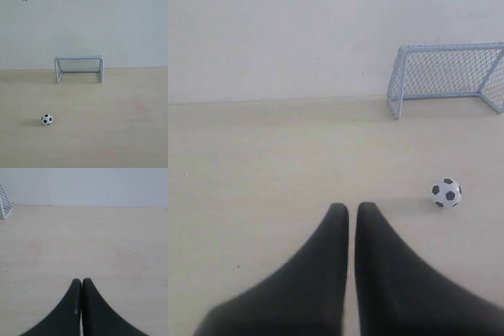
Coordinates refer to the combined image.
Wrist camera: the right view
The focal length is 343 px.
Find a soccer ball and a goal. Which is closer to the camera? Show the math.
Soccer ball: pixel (446, 192), depth: about 38.5 cm
Goal: pixel (454, 76), depth: about 68.8 cm
Compare the depths: 38.5 < 68.8
Answer: soccer ball
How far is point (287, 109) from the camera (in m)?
0.64
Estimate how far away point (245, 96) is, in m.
0.66
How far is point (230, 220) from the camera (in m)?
0.39
